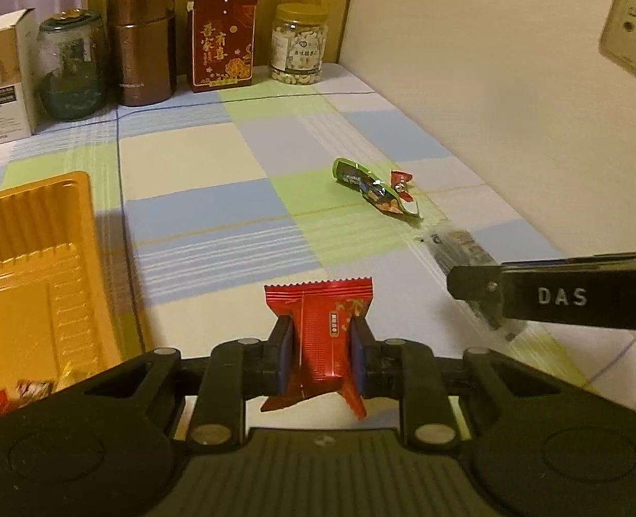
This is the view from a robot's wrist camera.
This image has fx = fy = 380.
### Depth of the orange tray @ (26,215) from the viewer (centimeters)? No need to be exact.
29 cm

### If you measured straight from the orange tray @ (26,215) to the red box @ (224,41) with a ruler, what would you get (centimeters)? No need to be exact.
41 cm

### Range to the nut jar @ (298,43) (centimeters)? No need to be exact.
58 cm

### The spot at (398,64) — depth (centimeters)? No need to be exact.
60 cm

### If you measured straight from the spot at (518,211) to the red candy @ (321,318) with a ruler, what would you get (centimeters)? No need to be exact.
42 cm

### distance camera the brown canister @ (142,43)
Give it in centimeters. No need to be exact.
46 cm

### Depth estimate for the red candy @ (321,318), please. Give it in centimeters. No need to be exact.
16 cm

